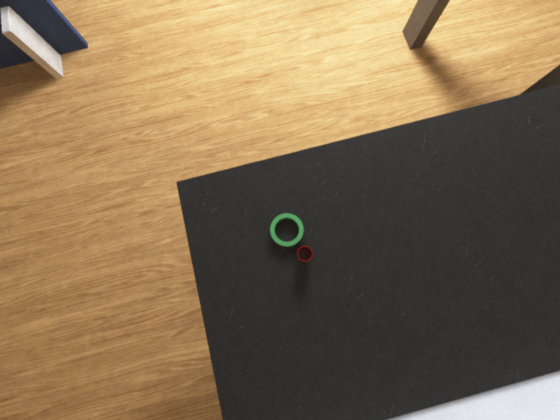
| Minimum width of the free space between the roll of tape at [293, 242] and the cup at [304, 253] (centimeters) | 1.9 |
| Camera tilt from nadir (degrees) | 12 |
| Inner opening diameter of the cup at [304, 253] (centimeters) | 4.0 |
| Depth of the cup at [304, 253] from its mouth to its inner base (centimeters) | 5.6 |
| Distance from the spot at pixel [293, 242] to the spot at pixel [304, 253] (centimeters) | 5.0 |
